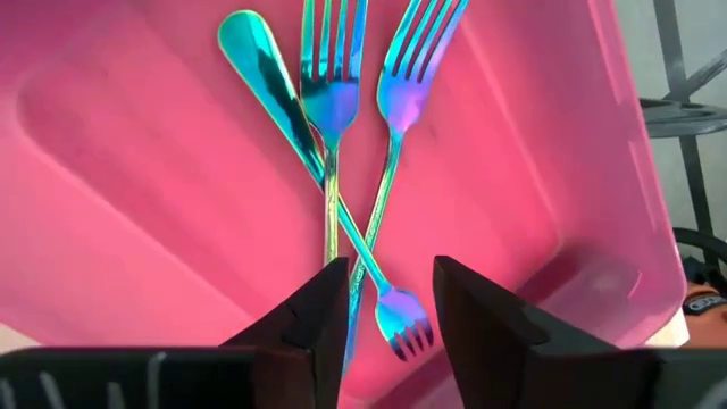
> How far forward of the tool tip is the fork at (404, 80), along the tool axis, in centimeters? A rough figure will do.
7 cm forward.
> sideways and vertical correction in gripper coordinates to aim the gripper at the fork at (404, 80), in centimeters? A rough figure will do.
1 cm right, then 5 cm up.
